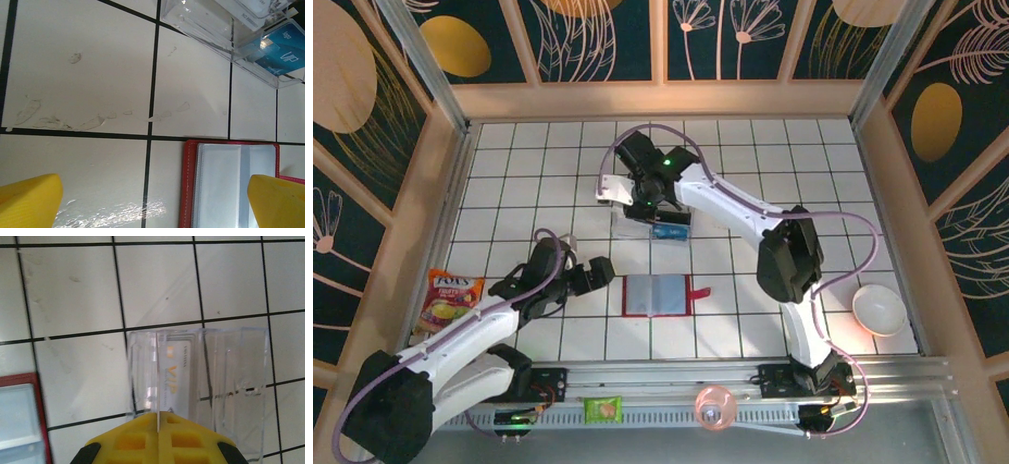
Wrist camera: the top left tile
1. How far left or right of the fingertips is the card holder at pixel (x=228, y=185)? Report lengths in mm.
right: 74
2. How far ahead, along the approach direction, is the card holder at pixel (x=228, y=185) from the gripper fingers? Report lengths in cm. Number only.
6.5
